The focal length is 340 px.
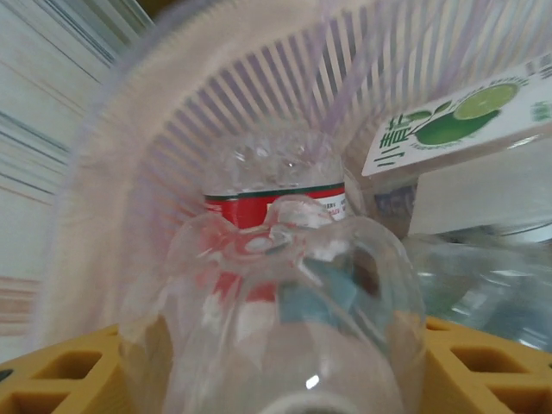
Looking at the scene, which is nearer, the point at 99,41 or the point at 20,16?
the point at 20,16

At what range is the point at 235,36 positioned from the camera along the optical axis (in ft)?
0.423

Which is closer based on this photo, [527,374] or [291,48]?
[527,374]

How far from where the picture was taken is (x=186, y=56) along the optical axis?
0.408 feet

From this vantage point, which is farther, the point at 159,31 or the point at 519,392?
the point at 159,31

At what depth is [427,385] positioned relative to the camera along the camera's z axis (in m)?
0.067

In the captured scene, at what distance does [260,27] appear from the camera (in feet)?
0.426

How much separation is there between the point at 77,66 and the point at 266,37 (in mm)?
208

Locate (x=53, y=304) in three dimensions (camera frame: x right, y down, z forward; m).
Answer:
(-0.061, 0.028, 0.093)

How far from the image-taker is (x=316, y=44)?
139mm

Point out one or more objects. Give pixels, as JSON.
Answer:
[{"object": "clear bottle", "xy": [285, 302]}]

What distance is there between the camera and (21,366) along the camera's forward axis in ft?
0.216

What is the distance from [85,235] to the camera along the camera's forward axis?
10.4 centimetres

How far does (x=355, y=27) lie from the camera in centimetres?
13.3

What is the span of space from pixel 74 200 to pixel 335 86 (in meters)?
0.119

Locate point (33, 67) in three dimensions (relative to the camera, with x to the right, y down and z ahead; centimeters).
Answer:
(-16.8, -9.6, 23.4)

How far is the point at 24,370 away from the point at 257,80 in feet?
0.412

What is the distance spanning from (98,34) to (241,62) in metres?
0.222
